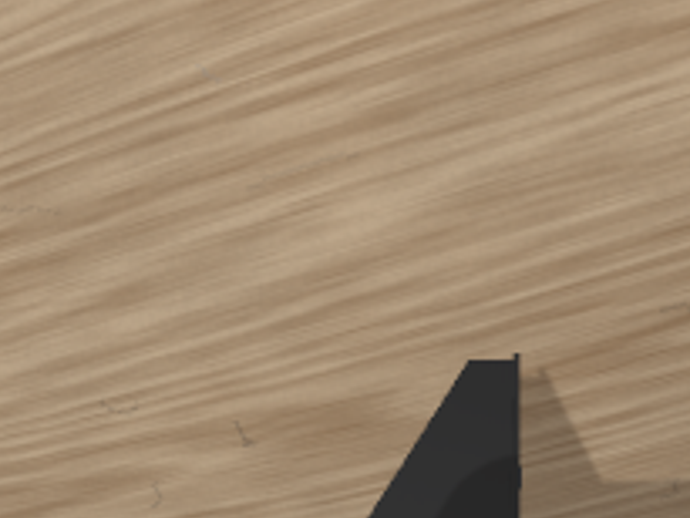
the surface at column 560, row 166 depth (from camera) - 0.108 meters
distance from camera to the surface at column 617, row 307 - 0.114 meters
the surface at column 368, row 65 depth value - 0.106 meters
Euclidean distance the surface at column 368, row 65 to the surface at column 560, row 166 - 0.022 meters
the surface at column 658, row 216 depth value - 0.108 meters
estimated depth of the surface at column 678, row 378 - 0.117 meters
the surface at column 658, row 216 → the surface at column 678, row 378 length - 0.021 meters
